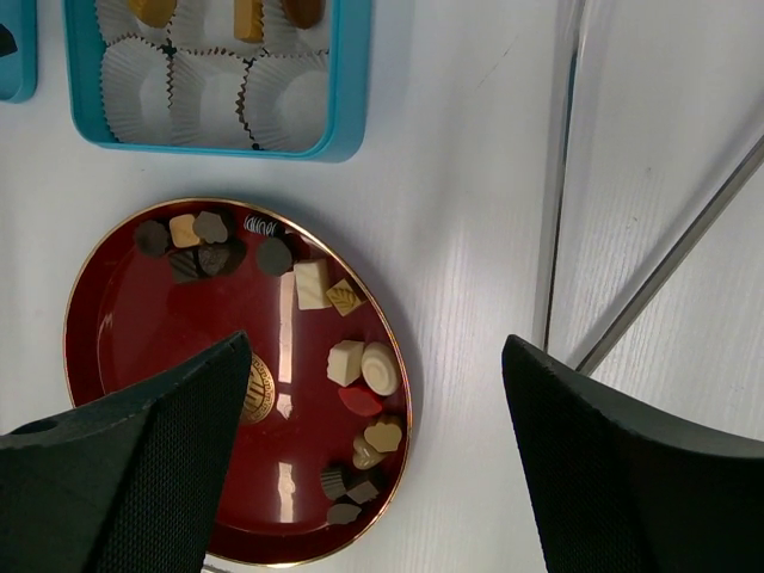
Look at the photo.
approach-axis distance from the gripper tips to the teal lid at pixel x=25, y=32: 0.294 m
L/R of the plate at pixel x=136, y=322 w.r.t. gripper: left
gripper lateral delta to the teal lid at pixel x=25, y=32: left by 0.273 m
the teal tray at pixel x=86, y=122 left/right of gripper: left
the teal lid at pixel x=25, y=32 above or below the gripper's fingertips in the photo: above
